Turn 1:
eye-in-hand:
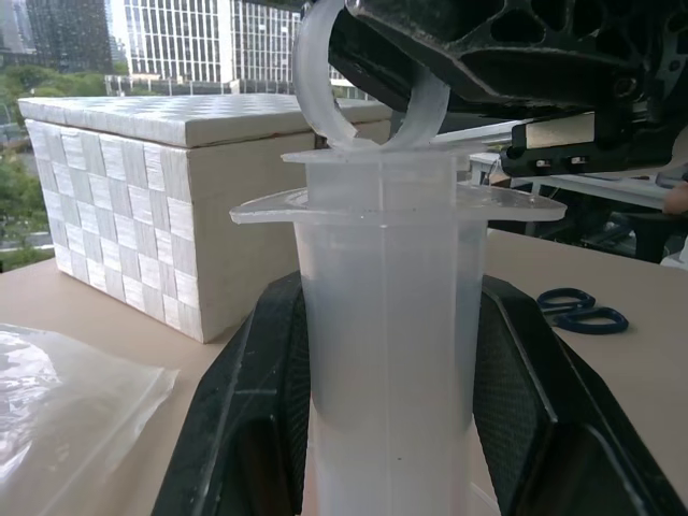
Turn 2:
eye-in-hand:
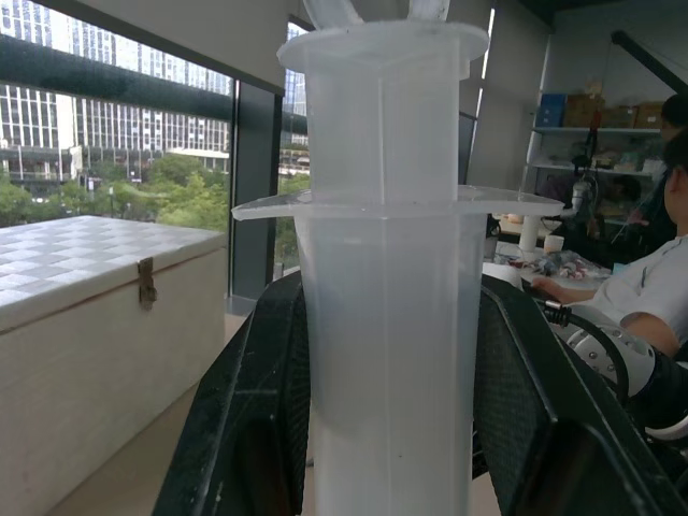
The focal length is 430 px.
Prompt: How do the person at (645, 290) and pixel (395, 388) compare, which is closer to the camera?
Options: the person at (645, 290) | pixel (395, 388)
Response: pixel (395, 388)

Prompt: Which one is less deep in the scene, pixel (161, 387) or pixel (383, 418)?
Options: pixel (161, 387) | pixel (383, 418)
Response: pixel (383, 418)

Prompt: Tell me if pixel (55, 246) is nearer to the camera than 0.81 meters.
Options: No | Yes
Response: Yes

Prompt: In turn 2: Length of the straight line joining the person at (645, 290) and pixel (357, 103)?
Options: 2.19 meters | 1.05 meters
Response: 1.05 meters

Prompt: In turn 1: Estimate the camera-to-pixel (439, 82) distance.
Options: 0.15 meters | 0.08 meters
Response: 0.08 meters

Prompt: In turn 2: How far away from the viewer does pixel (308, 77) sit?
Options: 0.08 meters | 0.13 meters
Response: 0.08 meters

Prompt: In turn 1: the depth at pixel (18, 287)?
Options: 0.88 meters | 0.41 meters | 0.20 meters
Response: 0.41 meters

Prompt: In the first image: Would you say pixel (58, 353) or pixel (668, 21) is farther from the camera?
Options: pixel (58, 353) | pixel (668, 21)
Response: pixel (58, 353)

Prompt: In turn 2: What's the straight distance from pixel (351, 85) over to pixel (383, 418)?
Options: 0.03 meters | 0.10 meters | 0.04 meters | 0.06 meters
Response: 0.06 meters

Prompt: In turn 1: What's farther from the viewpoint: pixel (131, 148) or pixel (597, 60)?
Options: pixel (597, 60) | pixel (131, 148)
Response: pixel (131, 148)

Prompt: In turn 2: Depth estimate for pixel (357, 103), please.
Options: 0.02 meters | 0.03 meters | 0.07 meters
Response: 0.07 meters

